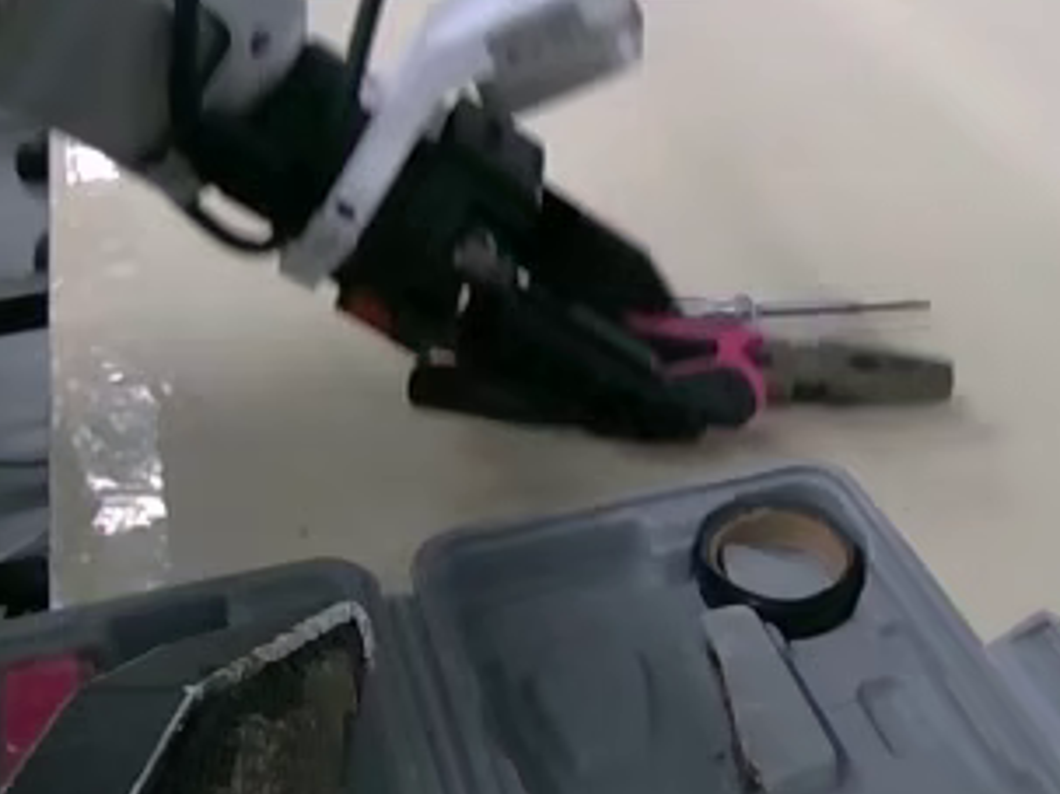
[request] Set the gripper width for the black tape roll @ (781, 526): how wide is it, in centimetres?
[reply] Roughly 4.5 cm.
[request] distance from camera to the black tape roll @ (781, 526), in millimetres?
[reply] The depth is 359 mm.
